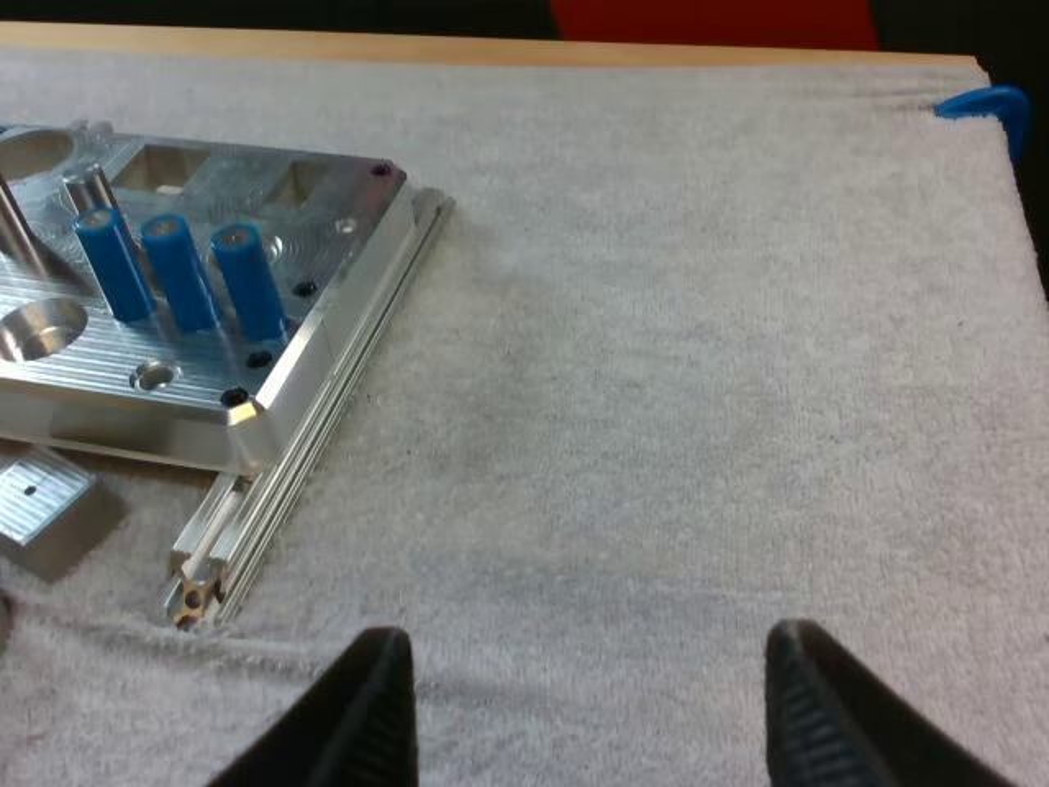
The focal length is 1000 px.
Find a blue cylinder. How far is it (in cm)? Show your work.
Pixel: (100, 228)
Opposite edges: (92, 209), (141, 318)
Size in the image = sqrt((141 - 92)^2 + (318 - 209)^2) = 120 px
True size ≈ 5.0 cm
Distance = focal length * true size / size in the image = 1000 * 5.0 / 120 = 41.7 cm
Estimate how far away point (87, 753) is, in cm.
35.1
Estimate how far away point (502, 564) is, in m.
0.397
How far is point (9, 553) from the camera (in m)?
0.400
